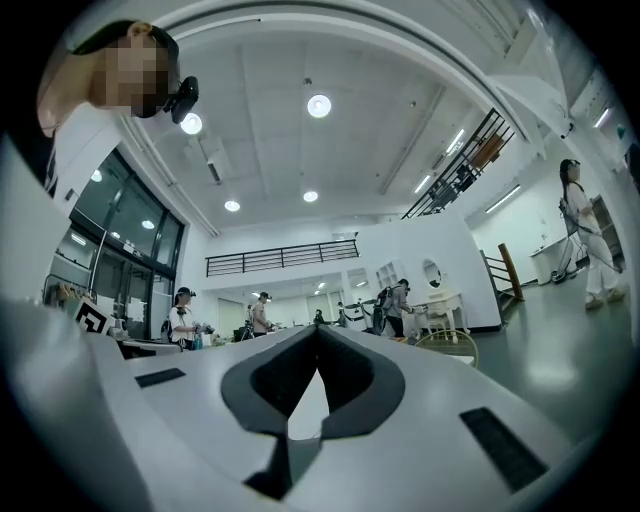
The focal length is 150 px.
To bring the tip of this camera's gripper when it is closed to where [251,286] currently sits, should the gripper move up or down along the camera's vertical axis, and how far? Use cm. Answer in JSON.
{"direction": "down", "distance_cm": 118.4}

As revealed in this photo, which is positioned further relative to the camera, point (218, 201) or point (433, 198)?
point (218, 201)

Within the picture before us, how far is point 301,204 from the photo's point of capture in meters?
6.58

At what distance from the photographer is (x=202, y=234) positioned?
5158mm

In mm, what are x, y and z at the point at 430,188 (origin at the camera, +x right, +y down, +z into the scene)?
(3534, -2061, 3969)

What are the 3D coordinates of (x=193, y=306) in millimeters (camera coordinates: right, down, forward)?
(-4224, 1794, 4026)

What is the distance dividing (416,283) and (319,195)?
5.55 metres

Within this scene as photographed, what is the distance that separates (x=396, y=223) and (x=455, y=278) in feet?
6.35

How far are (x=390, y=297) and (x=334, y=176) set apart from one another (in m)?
5.33

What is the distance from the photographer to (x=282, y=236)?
241.26 inches

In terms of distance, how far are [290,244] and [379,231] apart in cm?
342.6

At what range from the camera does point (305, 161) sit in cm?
507.2

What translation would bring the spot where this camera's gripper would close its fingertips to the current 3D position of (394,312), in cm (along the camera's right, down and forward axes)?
(135.6, 102.3, 235.2)

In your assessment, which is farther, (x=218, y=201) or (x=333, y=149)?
(x=218, y=201)

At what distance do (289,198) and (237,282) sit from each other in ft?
13.82

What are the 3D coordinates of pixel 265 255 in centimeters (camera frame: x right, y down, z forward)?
(-210.0, 9.8, 564.5)

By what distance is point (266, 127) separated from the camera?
3.65 metres

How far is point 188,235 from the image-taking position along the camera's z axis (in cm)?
428.0

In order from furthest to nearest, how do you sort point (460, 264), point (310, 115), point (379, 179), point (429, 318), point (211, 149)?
point (379, 179) > point (310, 115) > point (211, 149) > point (429, 318) > point (460, 264)

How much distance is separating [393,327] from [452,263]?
1.58 meters

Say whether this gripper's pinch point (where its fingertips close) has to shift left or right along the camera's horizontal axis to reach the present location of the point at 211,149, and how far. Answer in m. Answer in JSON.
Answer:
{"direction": "left", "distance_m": 3.000}

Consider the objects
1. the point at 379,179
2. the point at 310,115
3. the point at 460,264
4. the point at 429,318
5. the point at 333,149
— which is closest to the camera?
the point at 460,264

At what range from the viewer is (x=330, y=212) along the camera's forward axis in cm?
668.0

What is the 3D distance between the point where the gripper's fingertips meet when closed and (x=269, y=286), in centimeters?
596.7

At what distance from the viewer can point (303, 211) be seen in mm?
6513

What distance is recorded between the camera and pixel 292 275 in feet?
17.67

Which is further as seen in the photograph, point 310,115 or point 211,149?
point 310,115
